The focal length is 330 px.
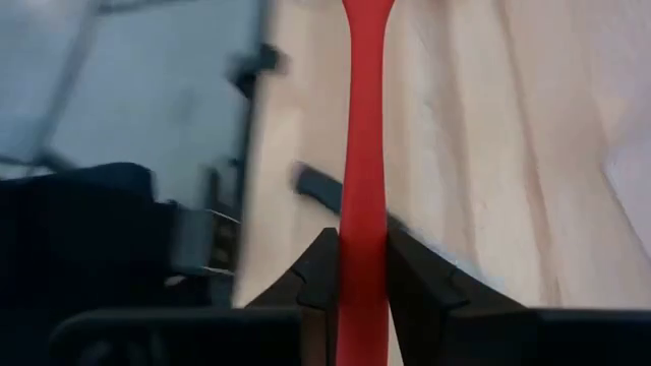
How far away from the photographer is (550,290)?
20.7 cm

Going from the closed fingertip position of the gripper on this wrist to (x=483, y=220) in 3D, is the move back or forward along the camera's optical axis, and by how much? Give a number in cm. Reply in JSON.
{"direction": "forward", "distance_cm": 12.2}

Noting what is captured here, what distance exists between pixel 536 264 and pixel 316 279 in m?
0.204

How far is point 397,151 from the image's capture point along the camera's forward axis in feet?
0.869

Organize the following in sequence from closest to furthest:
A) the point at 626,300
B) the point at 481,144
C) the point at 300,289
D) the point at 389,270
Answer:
the point at 300,289 → the point at 389,270 → the point at 626,300 → the point at 481,144

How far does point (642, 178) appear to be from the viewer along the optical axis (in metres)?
0.214

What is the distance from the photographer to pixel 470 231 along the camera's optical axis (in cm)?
23.1

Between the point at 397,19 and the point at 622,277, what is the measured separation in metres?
0.266

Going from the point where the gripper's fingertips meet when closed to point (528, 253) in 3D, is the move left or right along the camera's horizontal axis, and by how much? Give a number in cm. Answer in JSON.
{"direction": "right", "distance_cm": 12.4}

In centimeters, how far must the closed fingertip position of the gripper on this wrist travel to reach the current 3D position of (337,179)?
16.4

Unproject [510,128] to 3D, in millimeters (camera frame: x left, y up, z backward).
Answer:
(-140, 42, -247)

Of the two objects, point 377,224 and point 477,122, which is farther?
point 477,122

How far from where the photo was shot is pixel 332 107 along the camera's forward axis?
0.296m

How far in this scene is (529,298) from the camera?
20.8cm

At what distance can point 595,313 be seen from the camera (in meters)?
0.034

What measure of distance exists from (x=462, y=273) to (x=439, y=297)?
0.043ft

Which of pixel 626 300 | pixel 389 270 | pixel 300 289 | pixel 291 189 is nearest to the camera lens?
pixel 300 289

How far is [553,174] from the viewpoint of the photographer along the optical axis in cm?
22.9

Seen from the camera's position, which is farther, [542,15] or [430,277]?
[542,15]

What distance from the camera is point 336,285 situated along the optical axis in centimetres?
7.0

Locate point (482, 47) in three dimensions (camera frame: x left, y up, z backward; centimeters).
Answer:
(-13.2, 11.7, -27.5)

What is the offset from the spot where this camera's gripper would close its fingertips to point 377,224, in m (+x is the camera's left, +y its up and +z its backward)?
(-0.004, 0.007, 0.017)

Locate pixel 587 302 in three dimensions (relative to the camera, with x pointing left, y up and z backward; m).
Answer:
(-0.161, -0.073, -0.200)

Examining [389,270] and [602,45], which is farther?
[602,45]

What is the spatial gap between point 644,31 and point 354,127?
11.44 inches

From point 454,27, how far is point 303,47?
0.142 m

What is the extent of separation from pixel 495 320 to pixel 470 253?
0.202 m
